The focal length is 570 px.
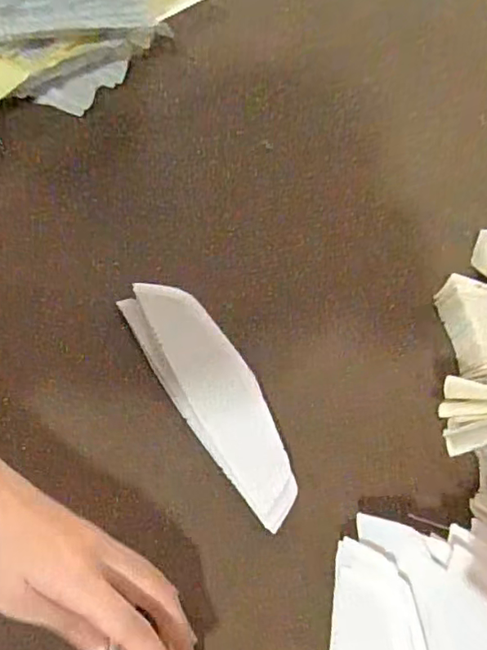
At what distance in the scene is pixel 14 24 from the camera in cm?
50.5

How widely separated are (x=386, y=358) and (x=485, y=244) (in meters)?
0.143

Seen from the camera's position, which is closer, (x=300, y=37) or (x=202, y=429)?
(x=202, y=429)

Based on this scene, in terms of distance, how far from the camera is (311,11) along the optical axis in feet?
2.471

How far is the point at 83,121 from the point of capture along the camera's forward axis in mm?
562

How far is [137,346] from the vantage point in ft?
1.391

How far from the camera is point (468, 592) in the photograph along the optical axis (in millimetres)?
312

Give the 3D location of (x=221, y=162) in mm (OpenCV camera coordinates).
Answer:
(-28, -160, 640)

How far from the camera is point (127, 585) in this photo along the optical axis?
27.2cm

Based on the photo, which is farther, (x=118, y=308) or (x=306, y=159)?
(x=306, y=159)

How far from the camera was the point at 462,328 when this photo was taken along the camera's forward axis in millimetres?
480

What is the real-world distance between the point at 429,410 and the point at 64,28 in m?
0.435

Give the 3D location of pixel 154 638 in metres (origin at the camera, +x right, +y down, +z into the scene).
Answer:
(-0.045, 0.160, 0.259)

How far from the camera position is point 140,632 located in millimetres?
258

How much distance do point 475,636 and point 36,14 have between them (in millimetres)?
558

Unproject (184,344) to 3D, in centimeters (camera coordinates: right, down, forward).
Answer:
(-4.6, 1.9, 42.4)

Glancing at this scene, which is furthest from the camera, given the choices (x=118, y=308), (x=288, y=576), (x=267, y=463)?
(x=118, y=308)

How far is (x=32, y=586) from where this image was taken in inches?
10.10

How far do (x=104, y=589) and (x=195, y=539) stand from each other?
9.1cm

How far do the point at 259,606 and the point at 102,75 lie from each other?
495 millimetres

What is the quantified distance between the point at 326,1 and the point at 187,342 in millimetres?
519

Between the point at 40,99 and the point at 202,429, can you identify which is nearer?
the point at 202,429

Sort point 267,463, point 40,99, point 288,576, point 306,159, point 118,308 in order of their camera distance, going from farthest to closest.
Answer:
point 306,159 > point 40,99 > point 118,308 > point 267,463 > point 288,576
